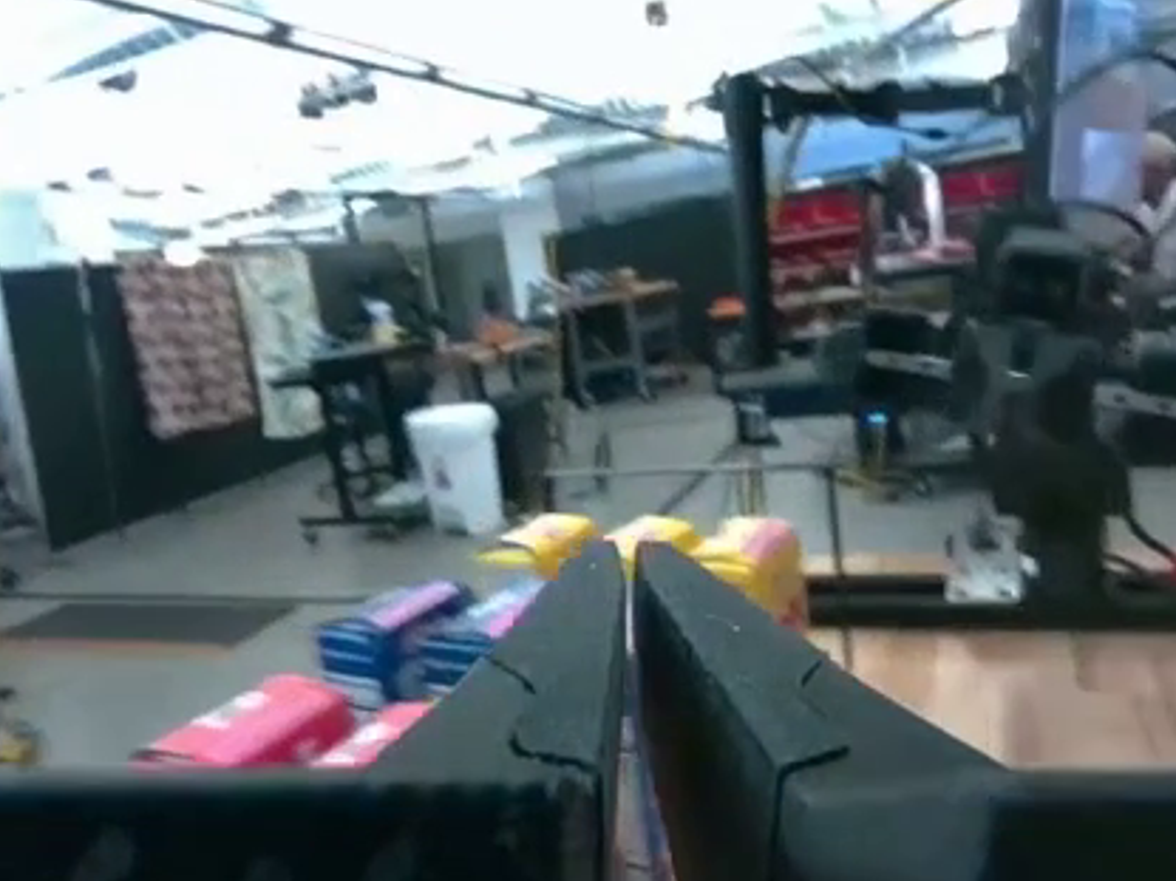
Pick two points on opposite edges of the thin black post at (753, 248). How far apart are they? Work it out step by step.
Physical size ≈ 39.1 cm
Edges: (740, 74), (763, 365)
Size in the image = sqrt((763 - 740)^2 + (365 - 74)^2) = 292 px
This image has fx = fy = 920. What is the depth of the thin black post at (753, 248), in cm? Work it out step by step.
Depth = focal length * physical size / size in the image = 920 * 39.1 / 292 = 123.2 cm
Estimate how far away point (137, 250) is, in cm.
556.6
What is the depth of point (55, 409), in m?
5.150
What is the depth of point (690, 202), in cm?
548.0
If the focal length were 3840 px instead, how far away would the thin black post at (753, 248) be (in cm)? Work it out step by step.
Depth = focal length * physical size / size in the image = 3840 * 39.1 / 292 = 514.2 cm
